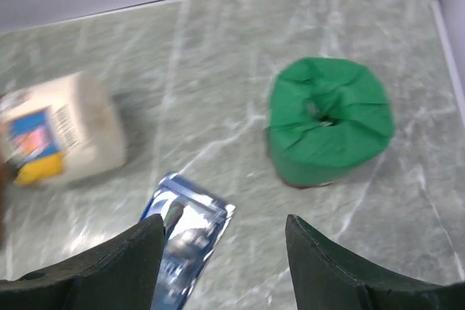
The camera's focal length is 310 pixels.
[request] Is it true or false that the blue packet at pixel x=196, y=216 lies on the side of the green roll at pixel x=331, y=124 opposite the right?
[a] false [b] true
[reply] b
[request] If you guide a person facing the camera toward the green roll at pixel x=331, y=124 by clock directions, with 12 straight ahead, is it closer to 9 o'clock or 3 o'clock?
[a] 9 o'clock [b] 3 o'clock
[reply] a
